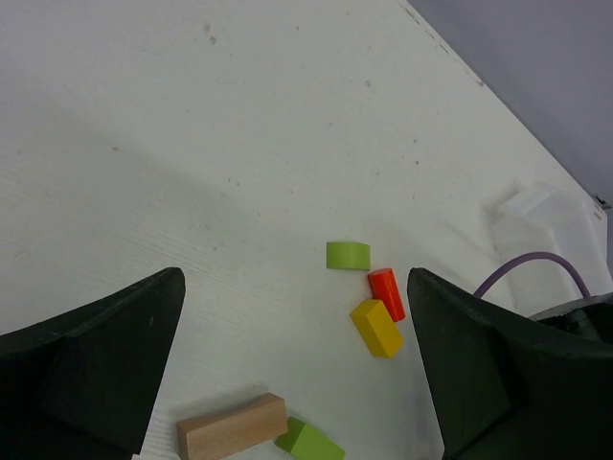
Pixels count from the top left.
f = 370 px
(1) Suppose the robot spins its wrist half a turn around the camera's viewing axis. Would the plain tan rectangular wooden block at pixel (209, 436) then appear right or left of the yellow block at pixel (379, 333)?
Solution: right
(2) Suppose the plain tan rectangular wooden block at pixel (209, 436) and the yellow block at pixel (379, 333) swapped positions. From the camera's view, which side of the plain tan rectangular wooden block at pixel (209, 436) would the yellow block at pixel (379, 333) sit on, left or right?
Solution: left
